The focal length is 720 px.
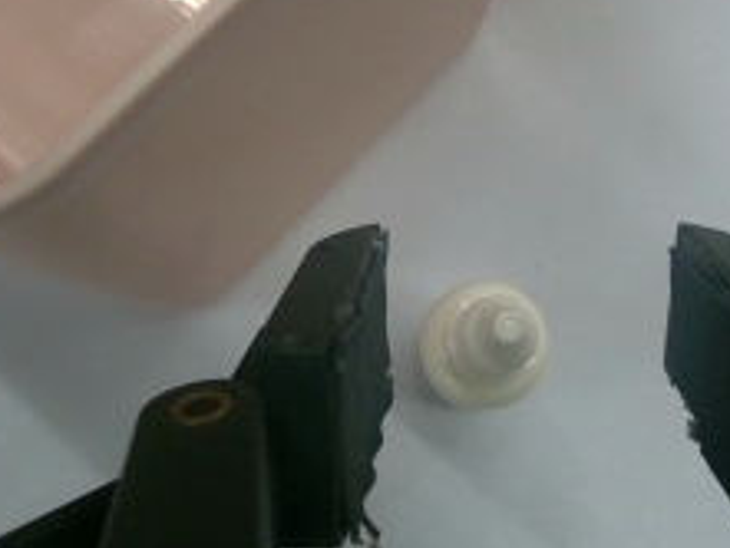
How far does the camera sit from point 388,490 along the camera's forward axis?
0.696 feet

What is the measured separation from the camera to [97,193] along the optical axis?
0.113 metres

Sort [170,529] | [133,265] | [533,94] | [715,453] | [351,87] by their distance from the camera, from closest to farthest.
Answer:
[170,529], [715,453], [133,265], [351,87], [533,94]

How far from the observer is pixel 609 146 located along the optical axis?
0.745 feet

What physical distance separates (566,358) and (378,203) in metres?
0.076

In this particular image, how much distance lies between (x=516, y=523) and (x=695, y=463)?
0.058 m

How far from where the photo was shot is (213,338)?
222 mm

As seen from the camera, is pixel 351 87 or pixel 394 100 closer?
pixel 351 87

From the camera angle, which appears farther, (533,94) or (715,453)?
(533,94)

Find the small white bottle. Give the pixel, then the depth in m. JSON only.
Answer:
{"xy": [487, 341], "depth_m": 0.138}

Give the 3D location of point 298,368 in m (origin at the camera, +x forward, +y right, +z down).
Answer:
(0.074, -0.006, 0.009)

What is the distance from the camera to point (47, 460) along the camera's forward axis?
0.218 metres

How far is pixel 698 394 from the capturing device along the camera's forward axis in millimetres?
85

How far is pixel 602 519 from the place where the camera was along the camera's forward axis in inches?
8.18

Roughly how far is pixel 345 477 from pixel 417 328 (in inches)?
5.67

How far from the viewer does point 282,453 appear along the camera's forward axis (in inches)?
2.98

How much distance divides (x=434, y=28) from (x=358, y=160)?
53mm

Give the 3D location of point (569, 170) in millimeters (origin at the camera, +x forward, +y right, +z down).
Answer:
(226, 67, -34)
